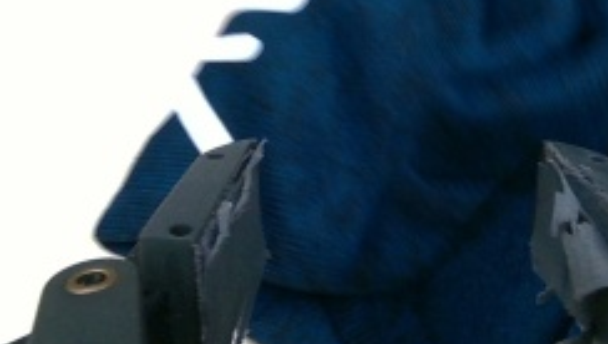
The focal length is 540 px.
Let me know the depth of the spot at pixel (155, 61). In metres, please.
about 0.25 metres
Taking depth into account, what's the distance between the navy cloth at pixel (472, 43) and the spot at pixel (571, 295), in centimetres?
about 11 centimetres
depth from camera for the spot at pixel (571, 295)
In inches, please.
about 3 inches
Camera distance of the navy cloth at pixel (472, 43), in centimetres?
about 17 centimetres
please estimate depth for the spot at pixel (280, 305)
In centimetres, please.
about 17 centimetres
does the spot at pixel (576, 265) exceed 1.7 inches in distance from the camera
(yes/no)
yes
